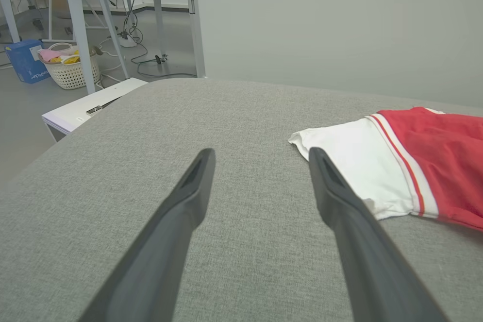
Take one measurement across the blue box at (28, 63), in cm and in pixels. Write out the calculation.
Actual size ≈ 20.8 cm
Edges: (22, 41), (33, 82)
Size in pixels = √((33 − 22)² + (82 − 41)²) = 42 px
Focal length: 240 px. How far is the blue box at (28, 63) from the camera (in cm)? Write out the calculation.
Depth = focal length × actual size ÷ size in pixels = 240 × 20.8 ÷ 42 = 118.9 cm
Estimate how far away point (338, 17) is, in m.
0.55
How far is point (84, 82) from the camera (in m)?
1.19
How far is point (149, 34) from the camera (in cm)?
201.0
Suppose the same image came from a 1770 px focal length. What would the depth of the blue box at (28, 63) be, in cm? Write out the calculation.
Depth = focal length × actual size ÷ size in pixels = 1770 × 20.8 ÷ 42 = 876.6 cm
